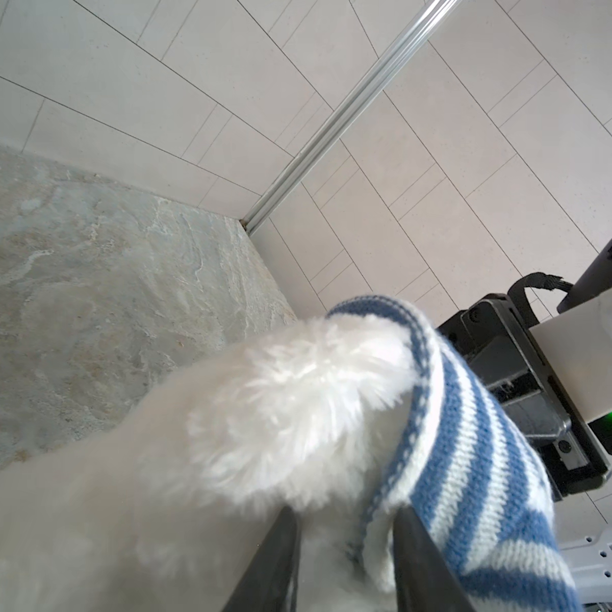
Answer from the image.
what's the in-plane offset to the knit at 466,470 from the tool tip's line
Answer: Roughly 3.3cm to the right and 1.5cm up.
